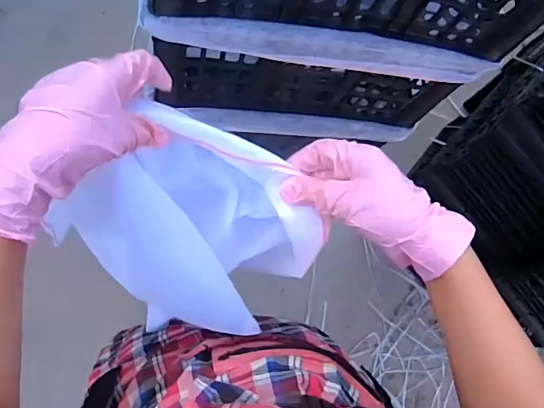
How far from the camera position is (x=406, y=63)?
0.645 metres

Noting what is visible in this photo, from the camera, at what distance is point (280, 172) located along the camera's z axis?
0.389 meters

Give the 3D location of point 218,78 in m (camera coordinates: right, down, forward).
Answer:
(-0.084, -0.198, 0.763)

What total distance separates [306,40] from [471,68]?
249 millimetres

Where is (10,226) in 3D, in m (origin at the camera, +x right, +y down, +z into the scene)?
(-0.151, 0.011, 0.258)

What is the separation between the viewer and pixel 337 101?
80.9 centimetres

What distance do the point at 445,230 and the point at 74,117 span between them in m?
0.260

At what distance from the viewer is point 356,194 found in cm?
36.0

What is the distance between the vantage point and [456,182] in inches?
40.14

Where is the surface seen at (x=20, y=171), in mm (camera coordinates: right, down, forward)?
(-141, -20, 253)

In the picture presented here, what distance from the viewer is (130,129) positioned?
1.061 ft

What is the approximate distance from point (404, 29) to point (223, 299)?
1.327 feet

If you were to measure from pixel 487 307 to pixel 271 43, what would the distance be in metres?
0.417

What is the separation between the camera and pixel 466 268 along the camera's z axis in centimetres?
34.2

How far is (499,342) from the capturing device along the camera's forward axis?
326mm

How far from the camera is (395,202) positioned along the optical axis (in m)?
0.351
